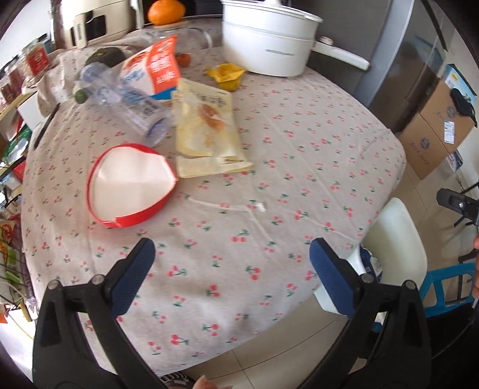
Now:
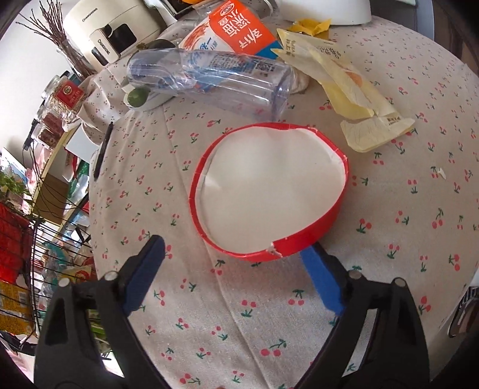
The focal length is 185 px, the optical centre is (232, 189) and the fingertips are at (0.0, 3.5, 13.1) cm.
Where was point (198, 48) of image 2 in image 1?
[131, 73]
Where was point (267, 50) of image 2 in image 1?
[169, 91]
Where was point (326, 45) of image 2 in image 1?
[218, 95]
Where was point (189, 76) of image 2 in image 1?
[118, 93]
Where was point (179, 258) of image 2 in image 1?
[73, 217]
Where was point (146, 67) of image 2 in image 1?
[94, 75]
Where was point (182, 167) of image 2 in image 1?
[91, 159]
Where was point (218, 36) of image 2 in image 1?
[147, 69]
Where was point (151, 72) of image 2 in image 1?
[96, 80]
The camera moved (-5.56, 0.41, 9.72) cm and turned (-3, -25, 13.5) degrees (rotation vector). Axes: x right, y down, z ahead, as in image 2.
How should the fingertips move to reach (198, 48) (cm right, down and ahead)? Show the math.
Same point in image 1: (131, 73)
Lens distortion: too large to triangulate
Depth by eye: about 18.3 cm
Right of the camera: about -4.4 cm
Down from the camera: about -18.2 cm
From the fingertips = (right, down, depth) - fingertips = (-4.4, -18.2, 18.3) - (0.0, 3.5, 13.1) = (-4.4, -21.7, 5.2) cm
Between the fingers? no
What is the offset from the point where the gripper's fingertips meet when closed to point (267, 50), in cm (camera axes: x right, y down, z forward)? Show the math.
Same point in image 1: (169, 91)
Lens distortion: too large to triangulate
Depth by eye: about 16.5 cm
Right of the camera: about 4.1 cm
Down from the camera: about -16.0 cm
From the fingertips = (right, down, depth) - fingertips = (4.1, -16.0, 16.5) - (0.0, 3.5, 13.1) = (4.1, -19.5, 3.4) cm
Between the fingers? no
